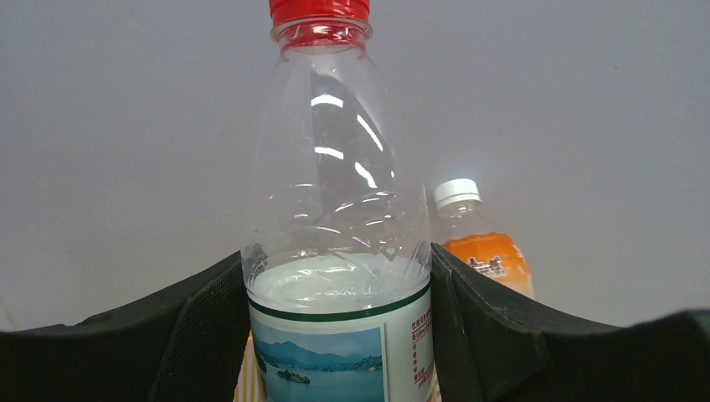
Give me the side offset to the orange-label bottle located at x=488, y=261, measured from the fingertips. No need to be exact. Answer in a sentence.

Measured left/right from the fingertips, the orange-label bottle located at x=488, y=261 sits 3 in right.

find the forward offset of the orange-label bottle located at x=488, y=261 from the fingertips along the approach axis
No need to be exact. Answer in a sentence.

Looking down the gripper's axis, the fingertips are behind the orange-label bottle located at x=488, y=261 by 1 in.

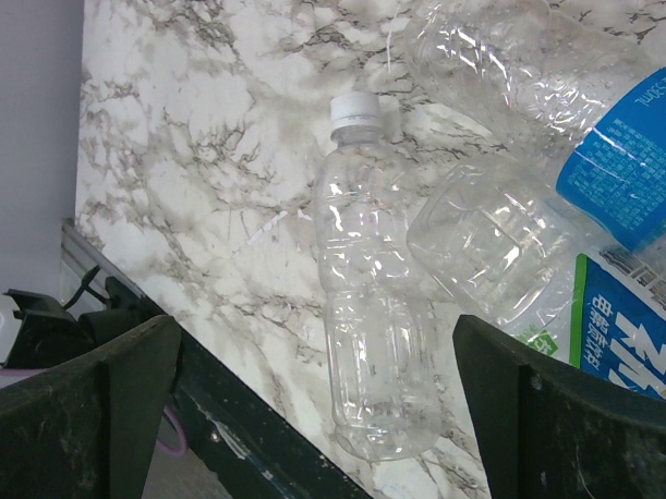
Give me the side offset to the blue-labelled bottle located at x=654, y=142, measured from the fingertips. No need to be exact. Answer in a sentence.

Measured left/right from the fingertips, the blue-labelled bottle sits 5 in right.

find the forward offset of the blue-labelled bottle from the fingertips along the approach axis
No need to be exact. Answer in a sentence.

Looking down the gripper's axis, the fingertips are behind the blue-labelled bottle by 2 in.

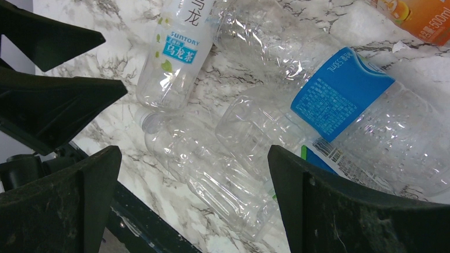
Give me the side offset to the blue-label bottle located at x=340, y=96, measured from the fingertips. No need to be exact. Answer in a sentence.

Measured left/right from the fingertips, the blue-label bottle located at x=340, y=96 sits 4 in right.

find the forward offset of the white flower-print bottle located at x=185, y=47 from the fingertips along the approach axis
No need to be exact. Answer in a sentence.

Looking down the gripper's axis, the fingertips are behind the white flower-print bottle located at x=185, y=47 by 5 in.

